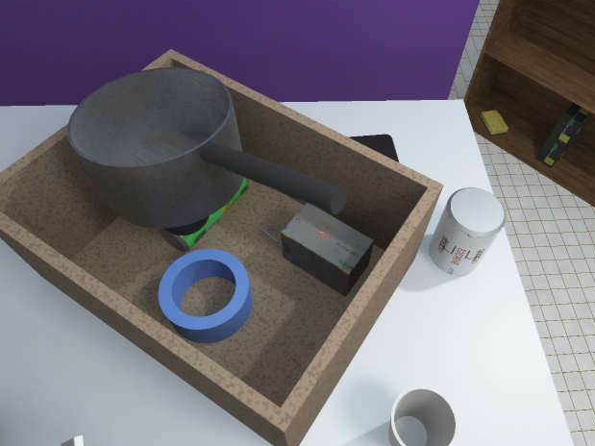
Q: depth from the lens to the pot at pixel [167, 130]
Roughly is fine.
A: 25 in
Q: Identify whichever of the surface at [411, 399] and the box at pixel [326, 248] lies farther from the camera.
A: The box at pixel [326, 248]
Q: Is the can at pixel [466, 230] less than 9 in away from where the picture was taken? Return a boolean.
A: False
